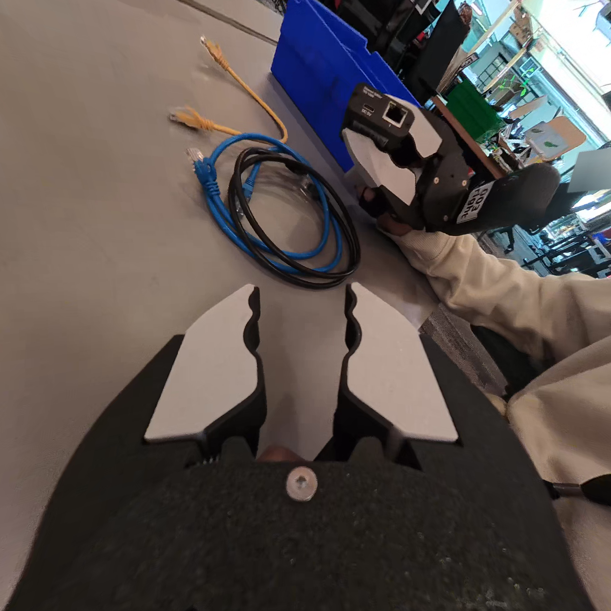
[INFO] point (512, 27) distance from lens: 185 in
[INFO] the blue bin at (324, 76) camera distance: 15 in
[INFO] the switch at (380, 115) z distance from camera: 8 in
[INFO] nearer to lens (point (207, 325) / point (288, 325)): point (207, 325)
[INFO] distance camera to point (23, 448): 4 in
